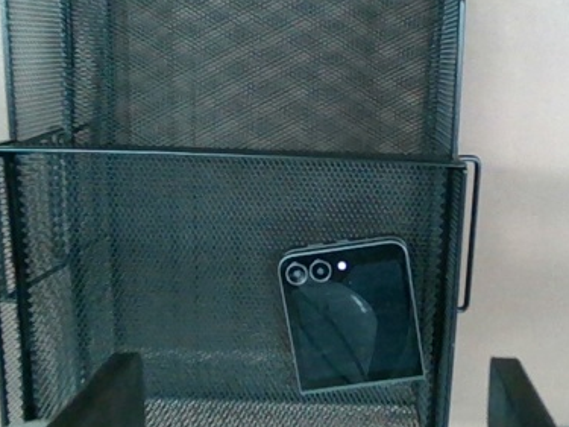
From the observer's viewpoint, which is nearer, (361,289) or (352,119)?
(361,289)

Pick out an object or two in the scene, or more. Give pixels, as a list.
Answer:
- small black flip phone (349, 316)
- black mesh basket (219, 34)

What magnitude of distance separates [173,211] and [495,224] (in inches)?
9.79

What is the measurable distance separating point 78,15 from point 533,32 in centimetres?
31.8

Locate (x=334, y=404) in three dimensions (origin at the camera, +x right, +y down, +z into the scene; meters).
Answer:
(0.037, 0.137, 0.436)

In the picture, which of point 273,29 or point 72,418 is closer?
point 72,418

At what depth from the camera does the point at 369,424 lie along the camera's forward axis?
1.339 ft

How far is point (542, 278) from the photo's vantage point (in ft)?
1.491

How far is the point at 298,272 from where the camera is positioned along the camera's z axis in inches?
14.46

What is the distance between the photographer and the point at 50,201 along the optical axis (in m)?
0.384

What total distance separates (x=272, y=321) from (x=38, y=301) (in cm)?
17.3

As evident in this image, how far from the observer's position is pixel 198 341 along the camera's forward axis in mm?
489

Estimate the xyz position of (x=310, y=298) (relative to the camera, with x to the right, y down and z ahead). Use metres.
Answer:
(0.017, 0.052, 0.370)

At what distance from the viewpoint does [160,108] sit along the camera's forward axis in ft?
1.468

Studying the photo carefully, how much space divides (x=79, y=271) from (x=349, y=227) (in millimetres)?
194

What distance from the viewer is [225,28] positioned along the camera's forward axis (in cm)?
42.8

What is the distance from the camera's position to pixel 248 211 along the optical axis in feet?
1.500

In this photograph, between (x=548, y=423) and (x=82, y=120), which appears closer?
(x=548, y=423)
